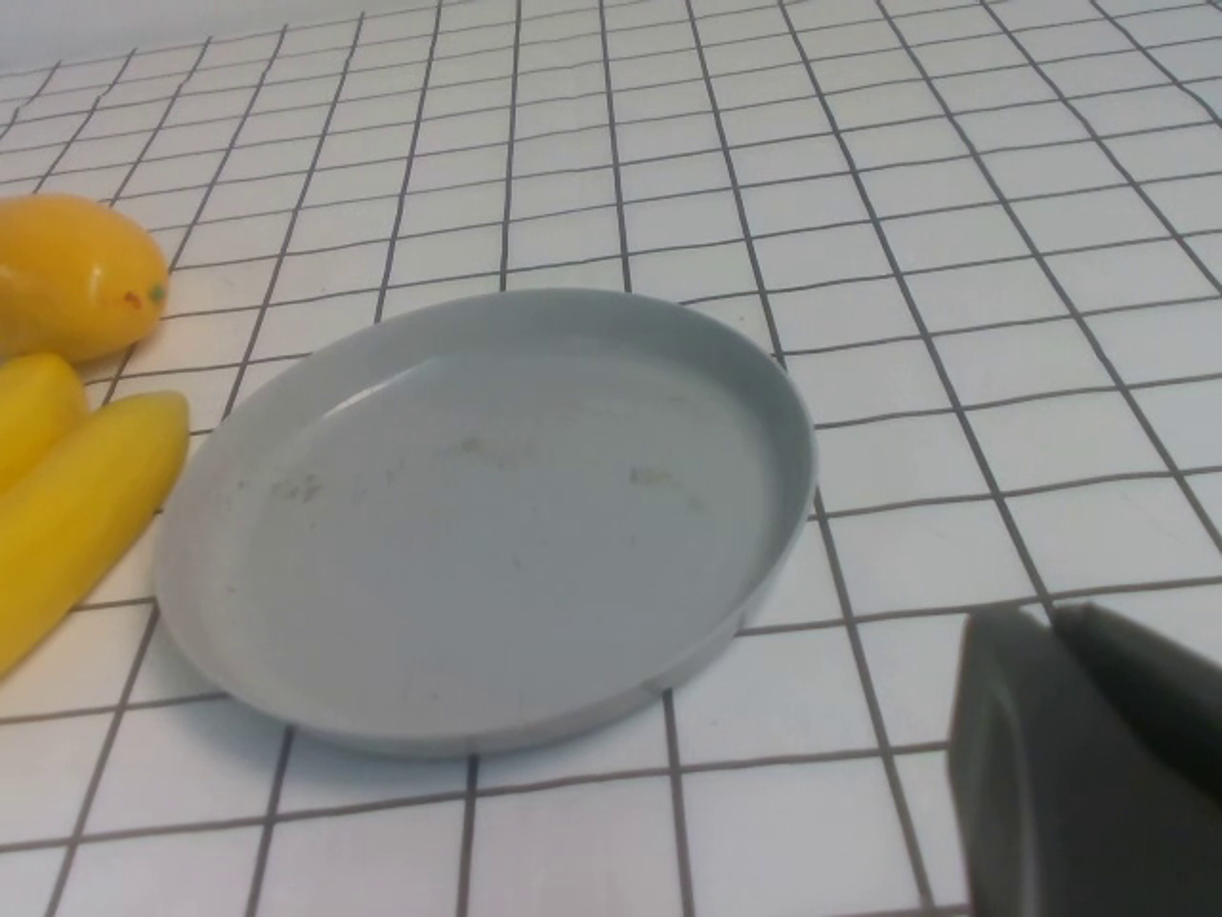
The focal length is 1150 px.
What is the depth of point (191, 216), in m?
0.547
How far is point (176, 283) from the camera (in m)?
0.499
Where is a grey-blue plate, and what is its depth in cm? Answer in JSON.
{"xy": [480, 518], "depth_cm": 35.4}
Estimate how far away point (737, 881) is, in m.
0.254
